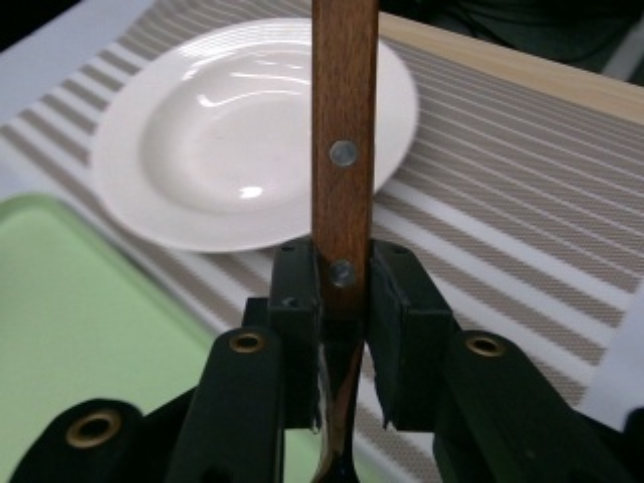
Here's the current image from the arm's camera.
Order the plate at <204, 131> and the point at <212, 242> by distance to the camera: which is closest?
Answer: Pretty sure it's the point at <212, 242>.
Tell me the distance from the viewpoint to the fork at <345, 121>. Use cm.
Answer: Roughly 8.4 cm.
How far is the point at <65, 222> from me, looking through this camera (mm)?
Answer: Depth: 287 mm.
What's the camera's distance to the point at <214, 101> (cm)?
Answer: Roughly 32.9 cm from the viewpoint.
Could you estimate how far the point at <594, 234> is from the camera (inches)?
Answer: 9.8 in, roughly.
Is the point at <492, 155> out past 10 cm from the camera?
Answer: Yes.
